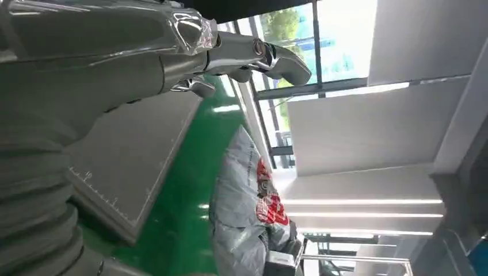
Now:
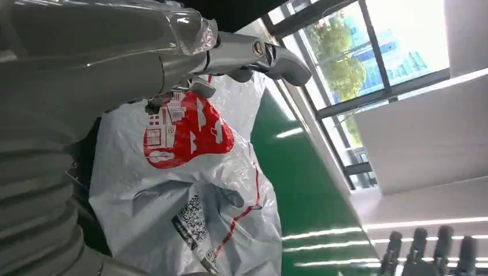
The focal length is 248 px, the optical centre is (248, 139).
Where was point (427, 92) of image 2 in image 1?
[349, 93]
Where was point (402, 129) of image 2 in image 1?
[324, 121]
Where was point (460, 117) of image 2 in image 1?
[368, 119]
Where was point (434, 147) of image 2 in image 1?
[345, 140]
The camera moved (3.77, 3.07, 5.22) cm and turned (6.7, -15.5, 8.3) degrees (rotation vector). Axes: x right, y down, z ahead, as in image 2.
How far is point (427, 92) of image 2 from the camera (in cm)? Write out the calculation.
In image 1: (349, 93)
Lens distortion: small
Without the rotation = (349, 93) rotated by (-6.7, 15.5, -8.3) degrees = (429, 96)
Shift in y = 96 - 92 = 4 px, too small to triangulate
Depth ~ 214.8 cm
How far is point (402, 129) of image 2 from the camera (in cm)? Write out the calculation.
In image 1: (324, 121)
Lens distortion: small
Without the rotation = (324, 121) rotated by (-6.7, 15.5, -8.3) degrees = (404, 132)
Shift in y = 132 - 129 = 3 px, too small to triangulate
Depth ~ 242.9 cm
